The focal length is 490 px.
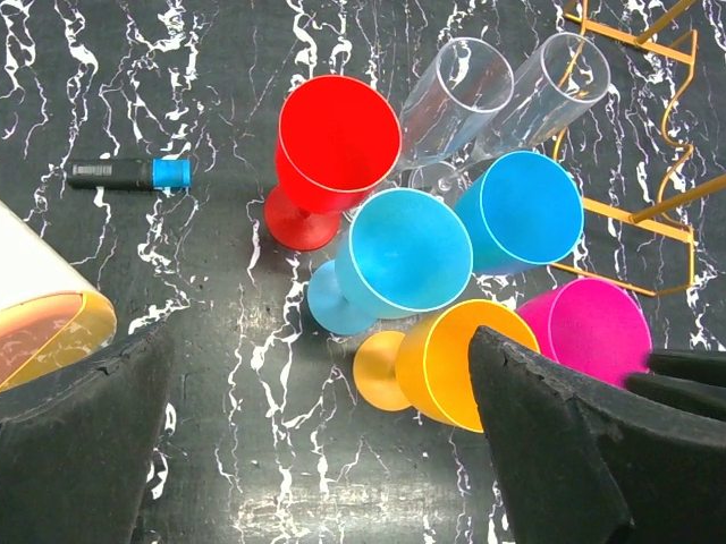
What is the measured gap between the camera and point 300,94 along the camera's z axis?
0.326 meters

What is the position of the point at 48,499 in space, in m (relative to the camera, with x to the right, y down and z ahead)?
(-0.053, 0.038, 0.078)

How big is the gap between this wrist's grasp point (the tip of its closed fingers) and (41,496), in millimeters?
85

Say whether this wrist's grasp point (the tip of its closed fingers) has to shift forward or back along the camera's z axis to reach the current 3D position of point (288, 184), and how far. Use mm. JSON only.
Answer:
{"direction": "forward", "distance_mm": 191}

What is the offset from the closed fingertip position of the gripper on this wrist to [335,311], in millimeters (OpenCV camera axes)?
(-13, 17, 303)

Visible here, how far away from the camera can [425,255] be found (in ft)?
1.211

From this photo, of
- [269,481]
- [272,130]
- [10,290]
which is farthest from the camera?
[272,130]

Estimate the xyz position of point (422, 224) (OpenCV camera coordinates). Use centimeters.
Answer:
(4.2, -3.4, 35.6)

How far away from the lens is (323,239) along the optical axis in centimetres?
47.5

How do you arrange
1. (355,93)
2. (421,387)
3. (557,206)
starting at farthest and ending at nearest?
(557,206), (355,93), (421,387)

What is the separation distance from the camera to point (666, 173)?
628 millimetres

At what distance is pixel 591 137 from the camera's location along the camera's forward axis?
60.9 cm

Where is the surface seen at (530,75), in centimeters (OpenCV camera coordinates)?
(11.0, -13.0, 33.1)

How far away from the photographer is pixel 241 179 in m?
0.467

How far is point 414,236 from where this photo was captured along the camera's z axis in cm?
37.0

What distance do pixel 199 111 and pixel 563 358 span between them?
399 mm

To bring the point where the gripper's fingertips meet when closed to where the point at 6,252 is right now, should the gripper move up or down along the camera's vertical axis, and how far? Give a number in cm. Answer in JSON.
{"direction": "up", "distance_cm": 2.9}

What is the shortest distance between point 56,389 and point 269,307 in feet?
1.184

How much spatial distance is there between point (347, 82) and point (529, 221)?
18.4 cm

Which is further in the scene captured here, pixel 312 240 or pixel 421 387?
pixel 312 240

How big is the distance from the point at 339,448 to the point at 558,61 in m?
0.353

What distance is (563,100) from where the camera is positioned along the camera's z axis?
32.6 cm

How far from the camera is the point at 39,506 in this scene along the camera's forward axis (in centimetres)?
7.5

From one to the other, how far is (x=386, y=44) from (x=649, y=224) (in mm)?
373

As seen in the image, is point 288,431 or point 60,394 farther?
point 288,431

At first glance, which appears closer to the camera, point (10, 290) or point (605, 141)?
point (10, 290)

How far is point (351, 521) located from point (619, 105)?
1.902 feet
